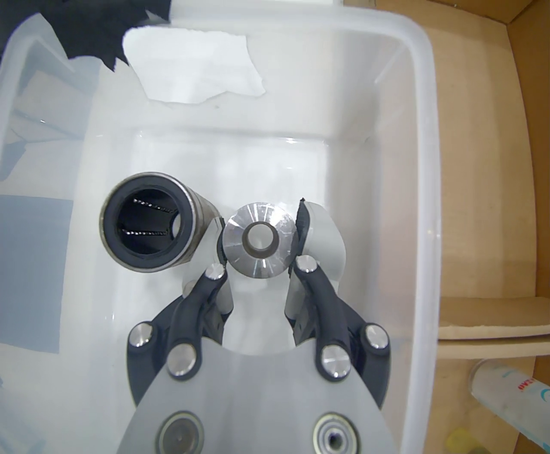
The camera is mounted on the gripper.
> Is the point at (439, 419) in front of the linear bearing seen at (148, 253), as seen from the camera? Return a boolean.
False
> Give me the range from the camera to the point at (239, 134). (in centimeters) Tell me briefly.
The point at (239, 134) sits 17.8 cm from the camera.
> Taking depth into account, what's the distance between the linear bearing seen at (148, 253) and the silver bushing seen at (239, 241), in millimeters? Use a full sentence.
The distance separating the linear bearing seen at (148, 253) and the silver bushing seen at (239, 241) is roughly 50 mm.
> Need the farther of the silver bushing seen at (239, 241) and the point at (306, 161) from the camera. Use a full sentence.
Checking the silver bushing seen at (239, 241) against the point at (306, 161), the farther from the camera turns out to be the point at (306, 161).
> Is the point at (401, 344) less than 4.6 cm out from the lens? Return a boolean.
False
